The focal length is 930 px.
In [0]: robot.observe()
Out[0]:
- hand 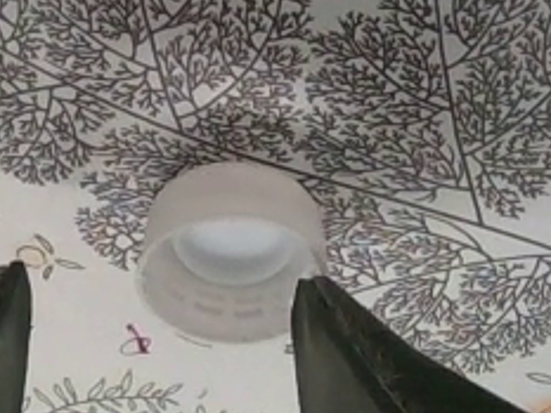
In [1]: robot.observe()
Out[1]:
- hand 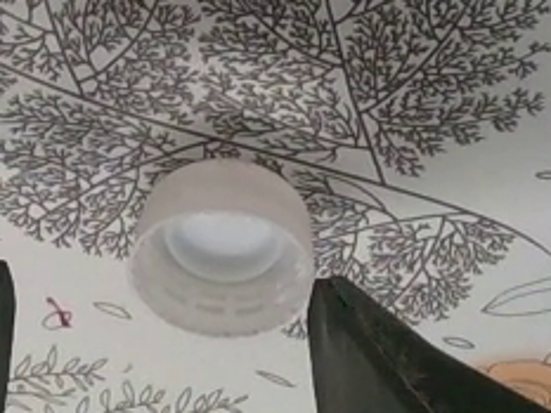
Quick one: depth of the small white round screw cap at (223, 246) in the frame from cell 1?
Around 156 mm.
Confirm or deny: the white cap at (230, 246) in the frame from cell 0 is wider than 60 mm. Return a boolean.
False
